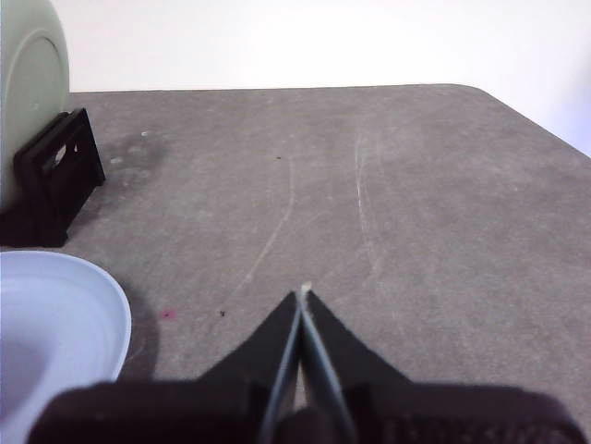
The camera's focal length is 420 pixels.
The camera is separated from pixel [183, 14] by 65 centimetres.
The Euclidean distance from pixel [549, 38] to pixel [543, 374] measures 67 centimetres.
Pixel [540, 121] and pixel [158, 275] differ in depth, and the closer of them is pixel [158, 275].
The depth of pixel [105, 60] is 67 centimetres.
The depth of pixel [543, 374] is 25 centimetres.
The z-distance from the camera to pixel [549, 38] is 71 centimetres.
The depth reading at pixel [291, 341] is 10 centimetres.
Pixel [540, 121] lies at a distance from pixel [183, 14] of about 66 centimetres.
